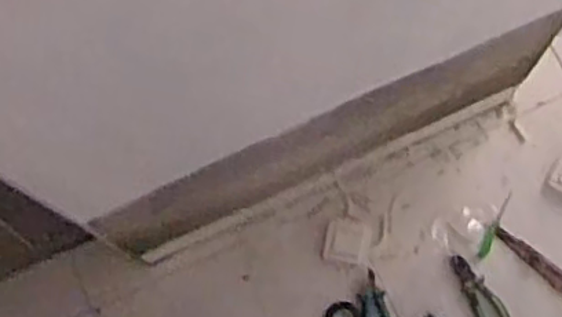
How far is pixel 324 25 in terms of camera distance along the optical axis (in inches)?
43.22

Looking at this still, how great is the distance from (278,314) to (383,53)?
697mm

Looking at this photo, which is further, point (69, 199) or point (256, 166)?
point (256, 166)

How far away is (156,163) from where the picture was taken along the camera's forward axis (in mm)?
1146

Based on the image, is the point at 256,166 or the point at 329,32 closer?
the point at 329,32

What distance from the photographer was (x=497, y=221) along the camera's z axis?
1.766 m

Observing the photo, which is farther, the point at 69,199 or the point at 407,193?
the point at 407,193

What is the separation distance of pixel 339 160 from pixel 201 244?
33.0 cm

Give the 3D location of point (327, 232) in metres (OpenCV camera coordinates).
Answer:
(0.094, 0.150, 1.689)

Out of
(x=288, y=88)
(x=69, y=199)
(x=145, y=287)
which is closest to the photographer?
(x=69, y=199)

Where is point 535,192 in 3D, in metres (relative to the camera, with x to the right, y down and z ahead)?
(0.557, 0.074, 1.799)

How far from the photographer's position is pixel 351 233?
1.681 metres

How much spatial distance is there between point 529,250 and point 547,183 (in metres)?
0.164

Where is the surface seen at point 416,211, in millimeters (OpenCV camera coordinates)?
(291, 114, 1768)

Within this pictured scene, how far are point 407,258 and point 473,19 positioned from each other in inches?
25.41

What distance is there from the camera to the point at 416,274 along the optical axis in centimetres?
166.3

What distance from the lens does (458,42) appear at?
1.201 meters

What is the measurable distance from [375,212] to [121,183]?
0.725 metres

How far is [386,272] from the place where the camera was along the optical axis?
1664 millimetres

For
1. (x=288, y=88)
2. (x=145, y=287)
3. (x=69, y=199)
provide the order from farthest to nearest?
(x=145, y=287)
(x=288, y=88)
(x=69, y=199)

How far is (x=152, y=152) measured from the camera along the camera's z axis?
3.724 ft

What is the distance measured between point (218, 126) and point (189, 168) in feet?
0.265

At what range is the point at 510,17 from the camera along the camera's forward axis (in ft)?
3.930
